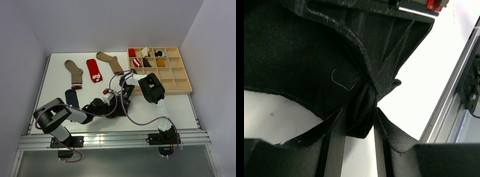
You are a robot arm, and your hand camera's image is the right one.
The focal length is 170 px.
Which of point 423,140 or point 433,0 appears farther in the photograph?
point 423,140

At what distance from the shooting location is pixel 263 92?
12.5 cm

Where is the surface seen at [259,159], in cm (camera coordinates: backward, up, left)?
(-3.5, -1.4, 2.1)

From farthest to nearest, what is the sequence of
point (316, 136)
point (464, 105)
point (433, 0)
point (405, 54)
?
1. point (464, 105)
2. point (405, 54)
3. point (433, 0)
4. point (316, 136)

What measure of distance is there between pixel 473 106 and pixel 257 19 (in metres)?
0.372

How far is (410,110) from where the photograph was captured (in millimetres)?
225

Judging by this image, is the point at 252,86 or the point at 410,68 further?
the point at 410,68

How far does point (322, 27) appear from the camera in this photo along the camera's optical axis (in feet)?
0.463

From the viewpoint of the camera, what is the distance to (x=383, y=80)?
0.486ft

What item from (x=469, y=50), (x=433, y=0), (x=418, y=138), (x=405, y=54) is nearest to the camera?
(x=433, y=0)

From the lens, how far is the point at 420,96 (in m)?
0.241

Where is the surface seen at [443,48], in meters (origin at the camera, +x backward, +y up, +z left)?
(-0.295, 0.070, -0.145)

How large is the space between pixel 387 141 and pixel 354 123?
77 mm

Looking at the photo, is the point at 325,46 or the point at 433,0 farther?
the point at 325,46

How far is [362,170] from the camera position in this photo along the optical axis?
0.562 ft

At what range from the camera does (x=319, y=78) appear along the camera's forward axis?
0.143 metres

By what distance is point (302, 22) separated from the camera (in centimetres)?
13.4

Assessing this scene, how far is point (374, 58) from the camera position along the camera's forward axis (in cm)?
12.6

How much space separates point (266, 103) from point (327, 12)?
85mm

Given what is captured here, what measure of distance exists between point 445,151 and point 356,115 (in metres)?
0.121

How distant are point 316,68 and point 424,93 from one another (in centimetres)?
16.9

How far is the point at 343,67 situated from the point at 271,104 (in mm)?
64

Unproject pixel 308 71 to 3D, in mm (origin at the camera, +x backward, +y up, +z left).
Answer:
(-139, 14, 43)
